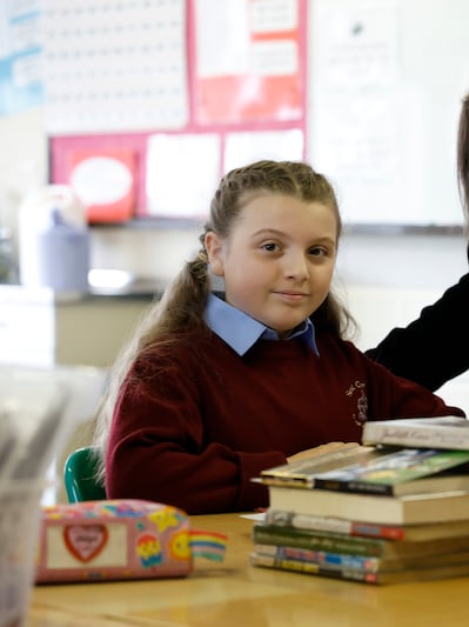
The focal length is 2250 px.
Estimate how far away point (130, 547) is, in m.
2.204
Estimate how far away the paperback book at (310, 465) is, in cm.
228.6
